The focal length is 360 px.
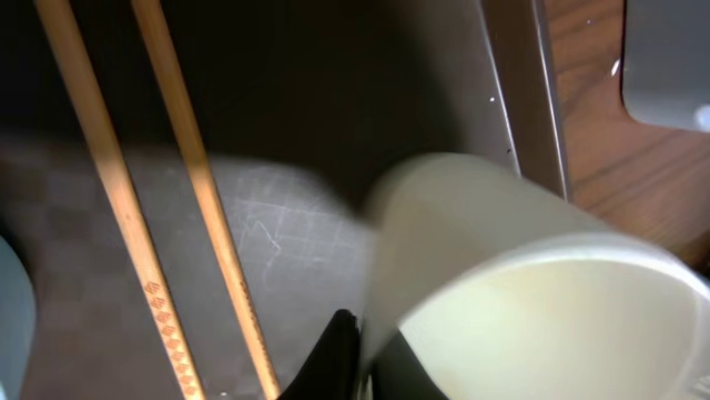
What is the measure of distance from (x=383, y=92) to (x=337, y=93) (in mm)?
17

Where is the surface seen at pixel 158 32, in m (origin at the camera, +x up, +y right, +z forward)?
(0.049, -0.058, 0.104)

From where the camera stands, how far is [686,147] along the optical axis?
201mm

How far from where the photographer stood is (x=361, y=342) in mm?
78

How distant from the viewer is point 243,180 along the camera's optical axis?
13.0 centimetres

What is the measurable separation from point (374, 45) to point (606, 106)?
12.2 centimetres

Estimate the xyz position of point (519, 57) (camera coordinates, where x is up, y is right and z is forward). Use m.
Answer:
(0.055, 0.062, 0.138)

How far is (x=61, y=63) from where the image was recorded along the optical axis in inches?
3.94

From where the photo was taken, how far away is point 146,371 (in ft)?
0.50

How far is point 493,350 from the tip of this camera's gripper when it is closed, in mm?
63

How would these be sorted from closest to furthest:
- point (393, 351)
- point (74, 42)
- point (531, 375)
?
1. point (393, 351)
2. point (74, 42)
3. point (531, 375)

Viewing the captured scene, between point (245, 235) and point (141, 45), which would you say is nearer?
point (141, 45)

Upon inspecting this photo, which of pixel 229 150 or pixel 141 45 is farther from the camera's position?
pixel 229 150

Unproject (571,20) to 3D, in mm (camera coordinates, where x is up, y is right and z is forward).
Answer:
(73, 87, 145)

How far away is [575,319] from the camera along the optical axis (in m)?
0.12

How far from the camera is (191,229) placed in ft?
0.43

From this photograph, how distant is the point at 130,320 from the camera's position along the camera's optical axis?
139 mm

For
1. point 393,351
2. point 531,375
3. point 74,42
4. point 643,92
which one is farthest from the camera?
point 643,92

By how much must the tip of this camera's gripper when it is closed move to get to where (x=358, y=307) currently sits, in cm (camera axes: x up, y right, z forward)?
(-1.7, 0.1, 7.7)

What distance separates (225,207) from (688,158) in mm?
251

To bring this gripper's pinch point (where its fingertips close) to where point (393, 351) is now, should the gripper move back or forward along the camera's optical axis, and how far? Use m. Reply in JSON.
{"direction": "back", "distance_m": 0.027}

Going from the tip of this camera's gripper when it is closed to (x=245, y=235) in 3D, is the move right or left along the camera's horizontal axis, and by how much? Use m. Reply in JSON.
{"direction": "left", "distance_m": 0.042}

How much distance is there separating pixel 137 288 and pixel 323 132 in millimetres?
91

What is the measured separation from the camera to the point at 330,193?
5.63 inches

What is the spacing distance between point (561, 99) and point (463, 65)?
2.20 inches

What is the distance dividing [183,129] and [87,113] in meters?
0.03
